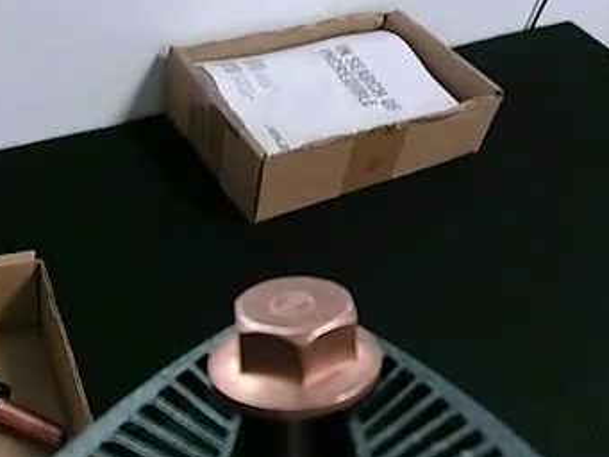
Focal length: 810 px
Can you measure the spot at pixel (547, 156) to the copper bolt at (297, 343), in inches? 19.5 inches.
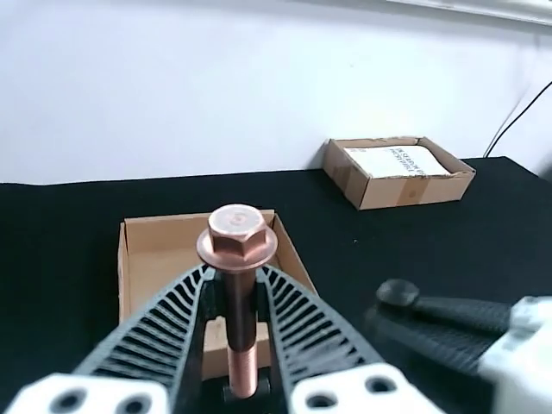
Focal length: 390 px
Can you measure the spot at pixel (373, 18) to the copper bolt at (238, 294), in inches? 20.7 inches.
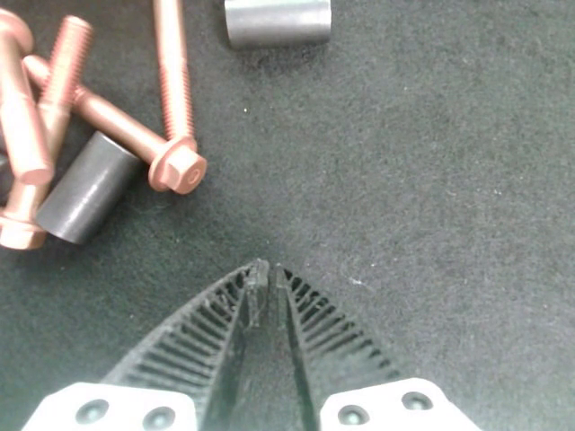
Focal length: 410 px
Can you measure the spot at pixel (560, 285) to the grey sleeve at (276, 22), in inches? 6.1 inches.
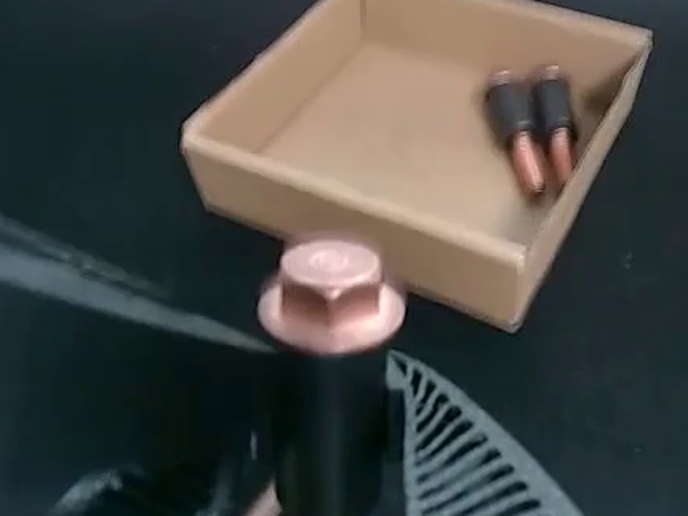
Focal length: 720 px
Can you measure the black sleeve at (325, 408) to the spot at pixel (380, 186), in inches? 9.5 inches.
